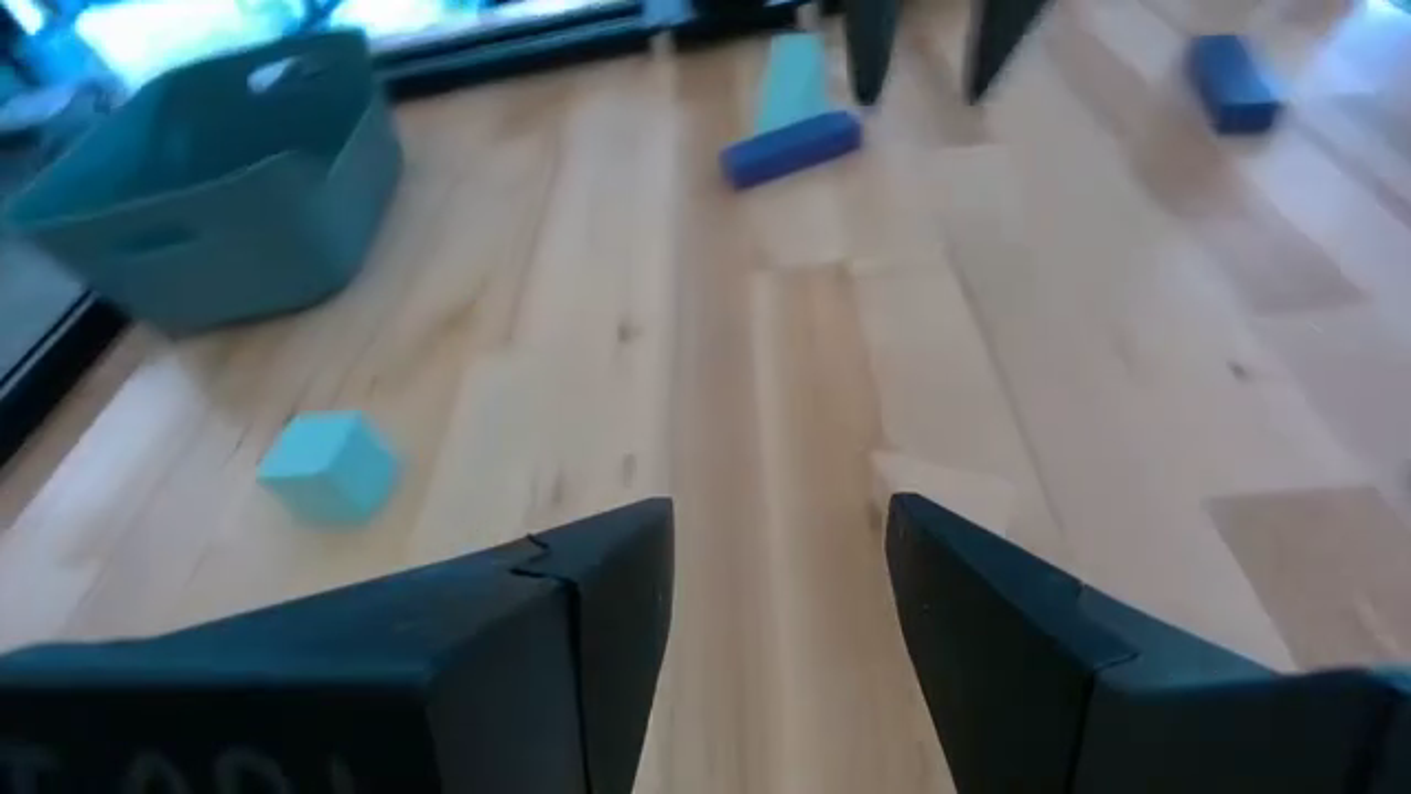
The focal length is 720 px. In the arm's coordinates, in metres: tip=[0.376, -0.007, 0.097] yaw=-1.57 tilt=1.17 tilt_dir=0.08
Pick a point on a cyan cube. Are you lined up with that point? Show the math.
Cyan cube: pixel (331, 466)
Going straight down, the gripper lands at: (829, 778)
Gap right in the picture: about -0.160 m
Gap up in the picture: about 0.100 m
Picture right, in the arm's axes = (cos(yaw), sin(yaw)) = (cos(-1.57), sin(-1.57)) = (0.001, -1.000)
Picture up, in the arm's axes = (-sin(yaw), cos(yaw)) = (1.000, 0.001)
Move = gap right * picture right + gap up * picture up = -0.160 * (0.001, -1.000) + 0.100 * (1.000, 0.001) = (0.100, 0.160) m
Goal = tip + move = (0.376, -0.007) + (0.100, 0.160) = (0.476, 0.153) m
Distance to move = sqrt(0.100^2 + 0.160^2) = 0.189 m
Lined up (within 0.02 m)? 0.189 >= 0.02, so no
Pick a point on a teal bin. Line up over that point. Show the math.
Teal bin: pixel (208, 208)
Going straight down, the gripper lands at: (829, 778)
Gap right in the picture: about -0.245 m
Gap up in the picture: about 0.224 m
Picture right, in the arm's axes = (cos(yaw), sin(yaw)) = (cos(-1.57), sin(-1.57)) = (0.001, -1.000)
Picture up, in the arm's axes = (-sin(yaw), cos(yaw)) = (1.000, 0.001)
Move = gap right * picture right + gap up * picture up = -0.245 * (0.001, -1.000) + 0.224 * (1.000, 0.001) = (0.224, 0.245) m
Goal = tip + move = (0.376, -0.007) + (0.224, 0.245) = (0.600, 0.238) m
Distance to move = sqrt(0.224^2 + 0.245^2) = 0.332 m
Already lined up (within 0.02 m)? 0.332 >= 0.02, so no
